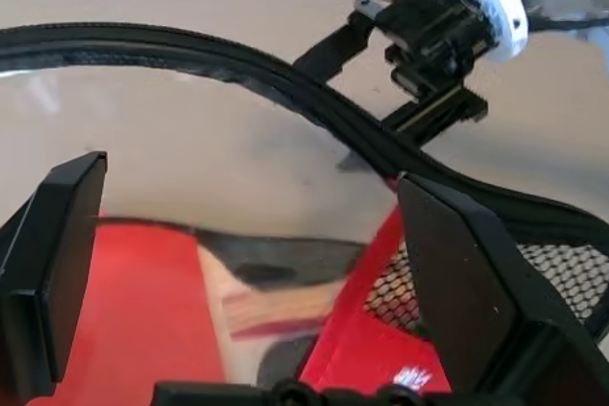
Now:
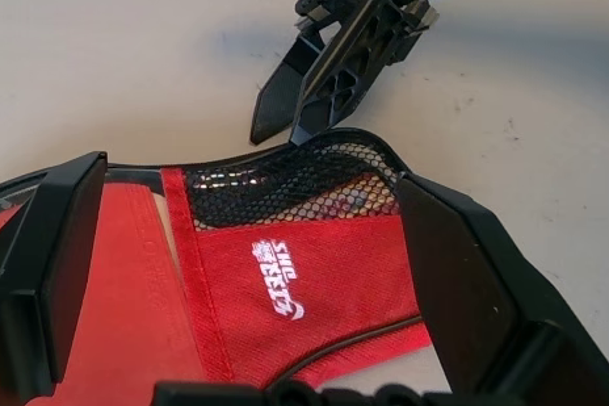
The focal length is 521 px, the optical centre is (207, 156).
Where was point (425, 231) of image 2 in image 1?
on the gripper
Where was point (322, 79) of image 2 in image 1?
moved
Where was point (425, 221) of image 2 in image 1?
on the gripper
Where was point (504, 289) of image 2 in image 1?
on the gripper
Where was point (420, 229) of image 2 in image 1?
on the gripper
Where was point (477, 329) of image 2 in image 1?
on the gripper
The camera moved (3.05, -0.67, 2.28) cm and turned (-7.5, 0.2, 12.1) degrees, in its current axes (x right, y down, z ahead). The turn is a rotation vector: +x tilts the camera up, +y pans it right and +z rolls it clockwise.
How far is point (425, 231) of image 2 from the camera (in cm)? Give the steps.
In image 1: it moves with the camera, so can't triangulate
Estimated depth ≈ 11.1 cm
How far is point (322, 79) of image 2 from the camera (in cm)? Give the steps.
In image 1: it moved, so can't triangulate
Estimated depth ≈ 25.1 cm
